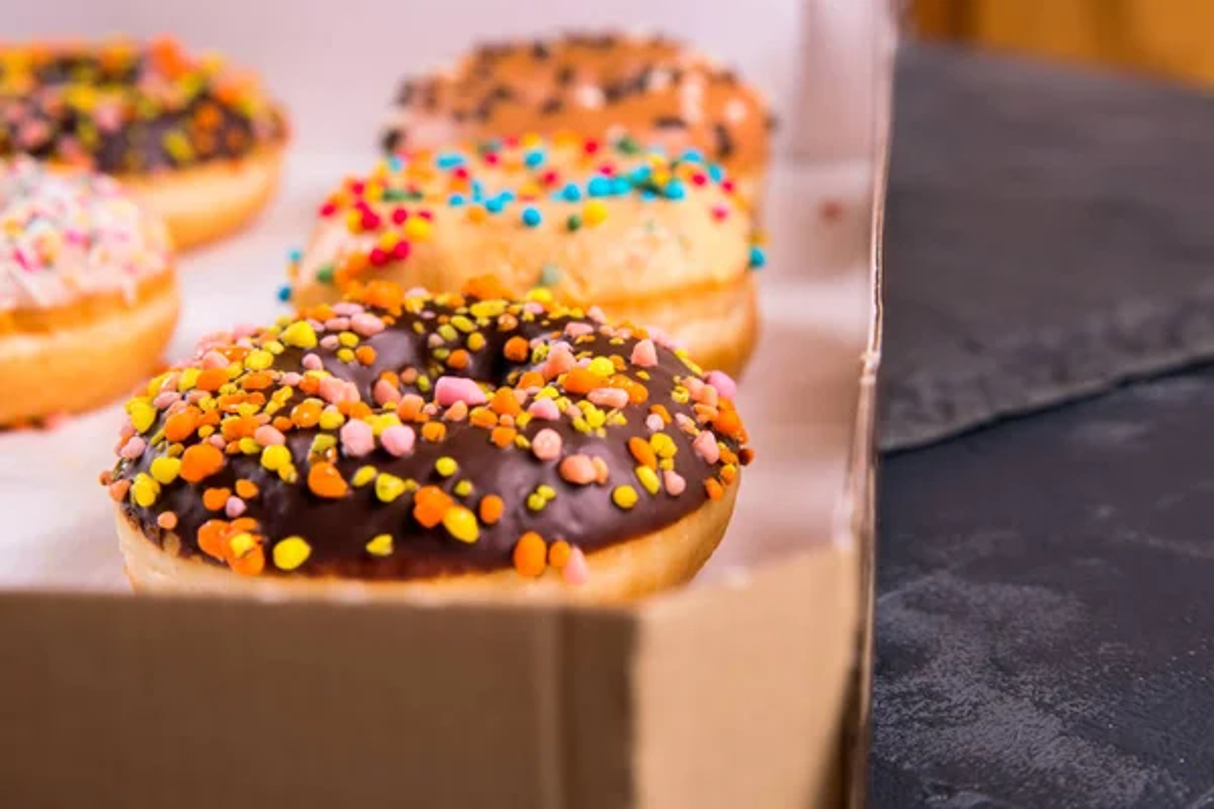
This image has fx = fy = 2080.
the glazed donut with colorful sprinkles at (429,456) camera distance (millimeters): 283
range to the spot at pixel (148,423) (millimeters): 307
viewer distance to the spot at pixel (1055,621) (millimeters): 299
